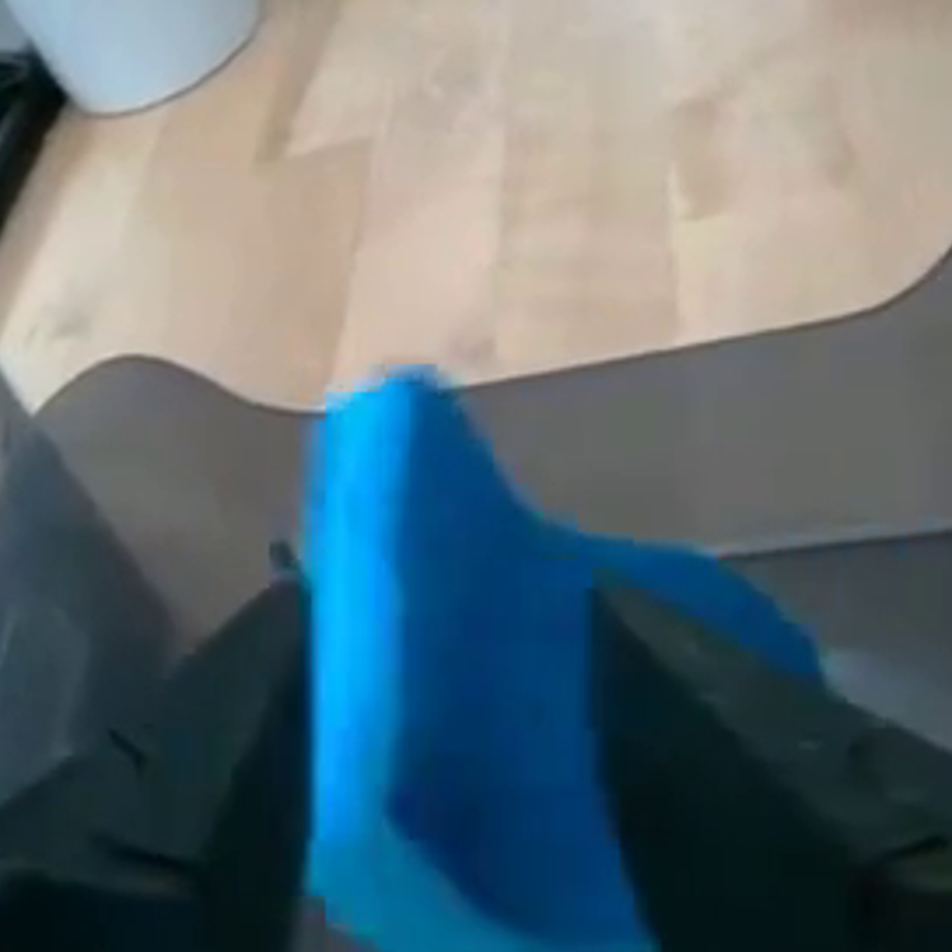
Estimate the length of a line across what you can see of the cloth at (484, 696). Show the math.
Physical span ≈ 5.1 cm
Edge pixels: (350, 928), (581, 532)
Apparent span = sqrt((581 - 350)^2 + (928 - 532)^2) = 458 px
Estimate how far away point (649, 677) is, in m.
0.087
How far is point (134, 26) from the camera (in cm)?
43.4
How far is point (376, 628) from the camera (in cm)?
10.6
